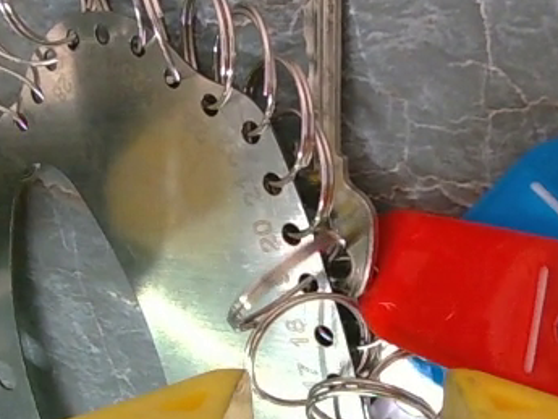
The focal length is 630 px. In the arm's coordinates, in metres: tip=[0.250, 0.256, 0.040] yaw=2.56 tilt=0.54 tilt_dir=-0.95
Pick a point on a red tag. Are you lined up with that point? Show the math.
Red tag: pixel (471, 295)
Spot straight below the gripper: (387, 353)
Gap right in the image: about 0.014 m
Gap up in the image: about 0.014 m
Image right, in the arm's axes = (cos(yaw), sin(yaw)) = (cos(2.56), sin(2.56)) = (-0.836, 0.549)
Image up, in the arm's axes = (-sin(yaw), cos(yaw)) = (-0.549, -0.836)
Move = gap right * image right + gap up * image up = 0.014 * (-0.836, 0.549) + 0.014 * (-0.549, -0.836) = (-0.019, -0.004) m
New position = tip + move = (0.250, 0.256) + (-0.019, -0.004) = (0.231, 0.252) m
Distance to move = sqrt((-0.019)^2 + (-0.004)^2) = 0.019 m
Lined up (within 0.02 m)? 0.019 < 0.02, so yes
